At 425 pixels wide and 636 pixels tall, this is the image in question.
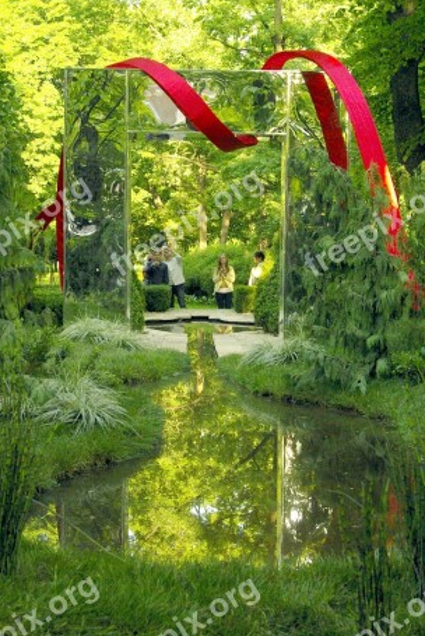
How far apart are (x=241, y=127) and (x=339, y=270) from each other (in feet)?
14.3

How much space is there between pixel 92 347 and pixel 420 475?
748 cm

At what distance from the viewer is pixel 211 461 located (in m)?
8.61

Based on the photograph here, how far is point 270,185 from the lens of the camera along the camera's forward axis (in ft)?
96.7

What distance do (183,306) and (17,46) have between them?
11526mm

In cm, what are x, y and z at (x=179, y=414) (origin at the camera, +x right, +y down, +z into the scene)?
(-31, 92, 1062)

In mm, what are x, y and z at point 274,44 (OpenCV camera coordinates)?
(1408, -6202, 24876)

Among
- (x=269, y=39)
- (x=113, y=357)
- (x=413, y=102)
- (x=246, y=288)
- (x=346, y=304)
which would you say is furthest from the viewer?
(x=269, y=39)

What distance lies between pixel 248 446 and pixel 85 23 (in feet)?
78.9

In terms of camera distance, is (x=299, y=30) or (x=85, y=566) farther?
(x=299, y=30)

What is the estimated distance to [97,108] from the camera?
15.1 meters

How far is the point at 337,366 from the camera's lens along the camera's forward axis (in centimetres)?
1095

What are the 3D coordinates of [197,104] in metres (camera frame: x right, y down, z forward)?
(-0.19, -2.74, 14.10)

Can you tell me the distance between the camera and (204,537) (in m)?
6.54

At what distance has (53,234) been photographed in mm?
20966

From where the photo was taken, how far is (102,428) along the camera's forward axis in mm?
9109

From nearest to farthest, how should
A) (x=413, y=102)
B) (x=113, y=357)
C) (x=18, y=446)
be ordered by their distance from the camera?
(x=18, y=446) → (x=113, y=357) → (x=413, y=102)

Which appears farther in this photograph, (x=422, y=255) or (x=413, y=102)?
(x=413, y=102)

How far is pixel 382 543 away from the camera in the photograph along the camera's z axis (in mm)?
3974

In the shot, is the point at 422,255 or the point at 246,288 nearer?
the point at 422,255

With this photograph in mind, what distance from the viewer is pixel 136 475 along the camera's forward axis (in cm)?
815

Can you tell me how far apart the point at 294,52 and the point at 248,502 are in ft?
29.3

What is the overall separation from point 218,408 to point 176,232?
23.1 m
